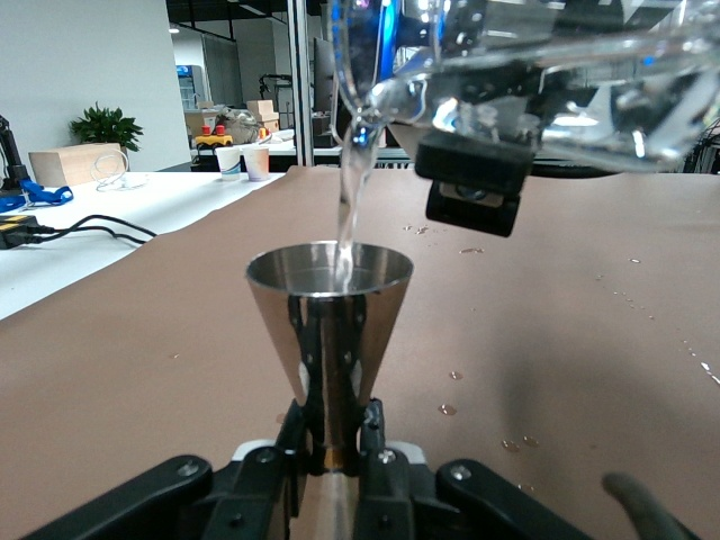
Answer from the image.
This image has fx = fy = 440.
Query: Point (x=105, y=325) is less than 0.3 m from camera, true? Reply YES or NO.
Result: NO.
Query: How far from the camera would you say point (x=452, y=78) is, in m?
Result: Approximately 0.181 m.
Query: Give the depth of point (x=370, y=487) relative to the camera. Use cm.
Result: Depth: 10.3 cm.
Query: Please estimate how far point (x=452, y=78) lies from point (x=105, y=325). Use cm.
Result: Estimated: 39.0 cm.
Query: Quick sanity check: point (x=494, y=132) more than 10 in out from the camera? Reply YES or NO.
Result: NO.
